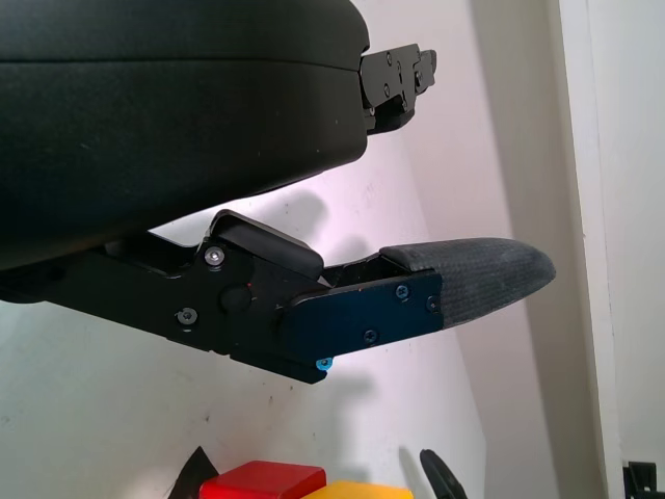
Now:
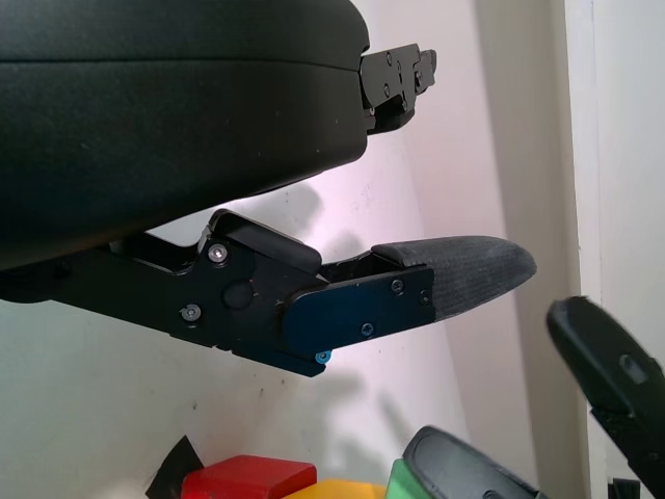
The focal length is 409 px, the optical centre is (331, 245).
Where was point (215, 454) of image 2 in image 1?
[230, 463]
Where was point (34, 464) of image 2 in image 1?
[61, 482]
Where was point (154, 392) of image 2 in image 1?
[168, 407]
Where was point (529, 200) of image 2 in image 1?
[532, 191]
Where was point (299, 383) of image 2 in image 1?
[308, 387]
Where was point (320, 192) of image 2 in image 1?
[321, 199]
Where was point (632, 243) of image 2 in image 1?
[637, 231]
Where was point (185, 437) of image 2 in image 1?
[200, 447]
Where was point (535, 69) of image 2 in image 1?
[532, 61]
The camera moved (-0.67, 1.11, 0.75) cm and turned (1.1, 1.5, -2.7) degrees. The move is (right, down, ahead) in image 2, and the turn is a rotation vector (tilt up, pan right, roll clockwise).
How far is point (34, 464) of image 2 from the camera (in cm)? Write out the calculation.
Match in image 1: (61, 482)
Lens distortion: small
Corrected for the turn = (61, 482) rotated by (-1.1, -1.5, 2.7) degrees = (31, 483)
Shift in y = 483 - 464 = 19 px
Pixels from centre = 483 - 245 = 238 px
Depth = (focal length × move down - pixels from centre × move ahead) / shift = (409 × 1.11 - 238 × 0.75) / 19 = (453.99 - 178.5) / 19 = 275.49 / 19 = 14.5 cm
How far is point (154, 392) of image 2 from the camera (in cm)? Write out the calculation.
Match in image 1: (168, 407)
Lens distortion: small
Corrected for the turn = (168, 407) rotated by (-1.1, -1.5, 2.7) degrees = (146, 410)
Shift in y = 410 - 392 = 18 px
Pixels from centre = 410 - 245 = 165 px
Depth = (focal length × move down - pixels from centre × move ahead) / shift = (409 × 1.11 - 165 × 0.75) / 18 = (453.99 - 123.75) / 18 = 330.24 / 18 = 18.3 cm
